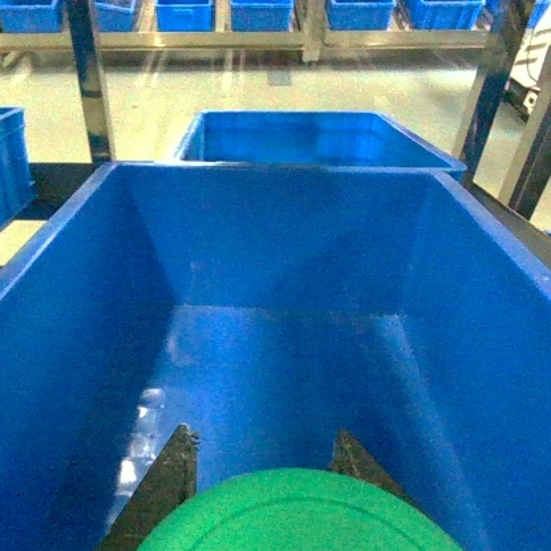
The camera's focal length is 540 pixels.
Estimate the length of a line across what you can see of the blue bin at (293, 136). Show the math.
Physical size: about 35.9 cm
Opposite edges: (188, 130), (433, 146)
Apparent size = sqrt((433 - 188)^2 + (146 - 130)^2) = 246 px
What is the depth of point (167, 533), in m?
0.07
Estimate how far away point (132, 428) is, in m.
0.47
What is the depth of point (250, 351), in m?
0.57
